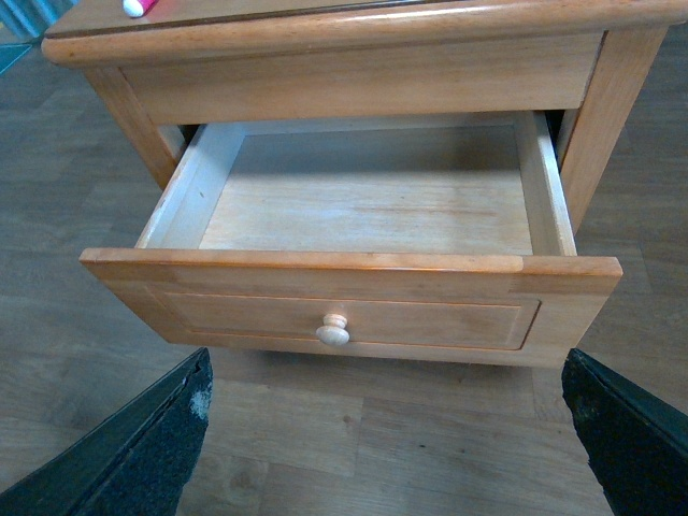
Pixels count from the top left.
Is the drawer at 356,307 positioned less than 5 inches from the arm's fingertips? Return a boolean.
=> false
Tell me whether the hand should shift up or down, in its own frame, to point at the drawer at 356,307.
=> down
